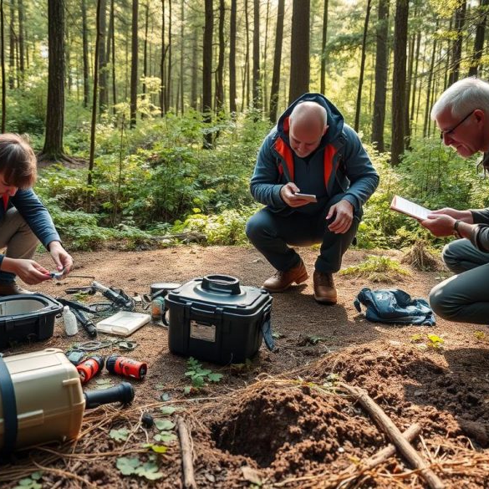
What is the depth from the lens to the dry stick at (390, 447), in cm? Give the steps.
Opposite edges: (368, 467), (420, 426)
True size parallel to the image plane ≈ 27.2 cm
Size in pixels = √((420 - 368)² + (467 - 426)²) = 66 px
Focal length ≈ 450 px
Distance from the camera = focal length × true size / size in pixels = 450 × 27.2 / 66 = 185.5 cm
